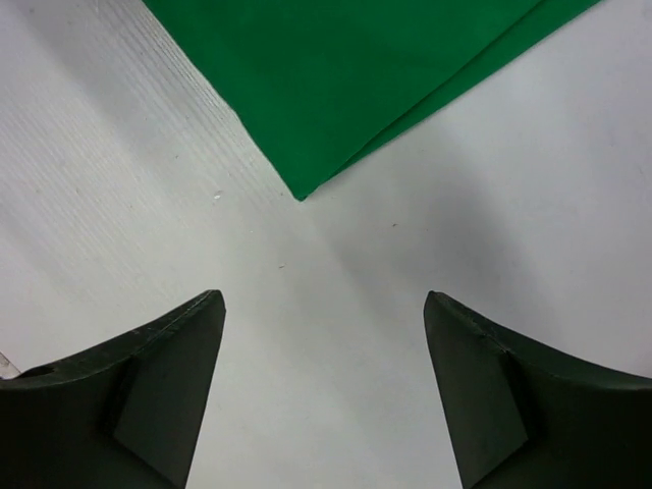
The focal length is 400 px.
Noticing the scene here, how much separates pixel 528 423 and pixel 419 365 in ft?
0.59

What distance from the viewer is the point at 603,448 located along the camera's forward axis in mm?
55

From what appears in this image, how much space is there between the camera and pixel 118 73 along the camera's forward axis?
0.20 meters

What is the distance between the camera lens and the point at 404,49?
7.12 inches

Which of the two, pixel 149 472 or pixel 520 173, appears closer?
pixel 149 472

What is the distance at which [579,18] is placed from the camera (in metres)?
0.17

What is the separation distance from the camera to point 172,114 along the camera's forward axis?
209mm

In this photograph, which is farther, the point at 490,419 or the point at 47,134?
the point at 47,134

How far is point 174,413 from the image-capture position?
10.1 centimetres

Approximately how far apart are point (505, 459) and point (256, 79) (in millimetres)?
181

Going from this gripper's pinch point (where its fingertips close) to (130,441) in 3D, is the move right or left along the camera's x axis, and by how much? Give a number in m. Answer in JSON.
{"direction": "left", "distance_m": 0.038}

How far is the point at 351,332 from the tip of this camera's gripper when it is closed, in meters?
0.10

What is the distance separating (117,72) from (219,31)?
0.06m

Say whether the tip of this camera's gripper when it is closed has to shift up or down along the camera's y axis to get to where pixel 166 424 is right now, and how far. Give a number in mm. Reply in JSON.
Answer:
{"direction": "down", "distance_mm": 23}

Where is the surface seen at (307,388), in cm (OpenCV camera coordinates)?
(-1.0, 9.5, 26.2)

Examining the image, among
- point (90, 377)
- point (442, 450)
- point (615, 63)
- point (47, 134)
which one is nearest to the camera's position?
point (90, 377)

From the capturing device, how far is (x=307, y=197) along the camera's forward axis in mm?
215

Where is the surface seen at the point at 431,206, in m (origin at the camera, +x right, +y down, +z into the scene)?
(0.057, -0.019, 0.209)

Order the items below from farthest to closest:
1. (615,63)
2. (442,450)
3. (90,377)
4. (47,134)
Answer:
(442,450)
(47,134)
(615,63)
(90,377)

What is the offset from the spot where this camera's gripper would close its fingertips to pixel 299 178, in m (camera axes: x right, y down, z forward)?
(-0.012, -0.054, 0.061)

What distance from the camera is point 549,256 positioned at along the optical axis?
0.21 m

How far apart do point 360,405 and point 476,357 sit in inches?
7.23

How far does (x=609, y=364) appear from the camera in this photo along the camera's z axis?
0.23m

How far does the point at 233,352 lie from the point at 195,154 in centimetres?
12.7

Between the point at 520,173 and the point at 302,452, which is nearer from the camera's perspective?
the point at 520,173

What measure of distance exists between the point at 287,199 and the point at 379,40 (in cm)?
8.9

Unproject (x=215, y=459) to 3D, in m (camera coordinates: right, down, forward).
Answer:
(-0.080, 0.162, 0.297)
